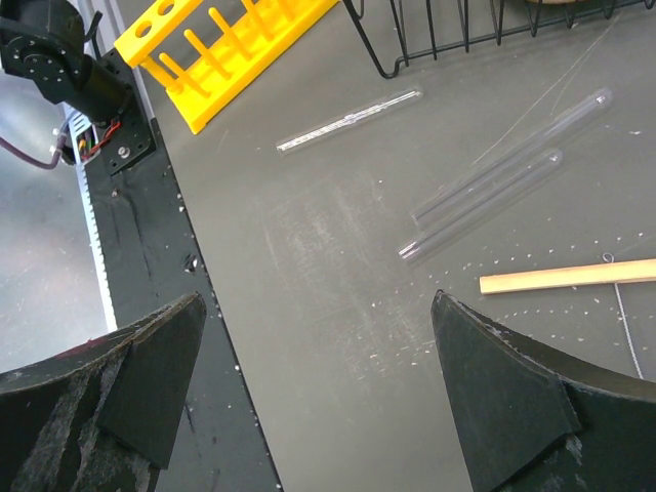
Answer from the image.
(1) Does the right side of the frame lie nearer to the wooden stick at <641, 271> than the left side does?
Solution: yes
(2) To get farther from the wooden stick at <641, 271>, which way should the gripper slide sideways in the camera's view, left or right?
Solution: left
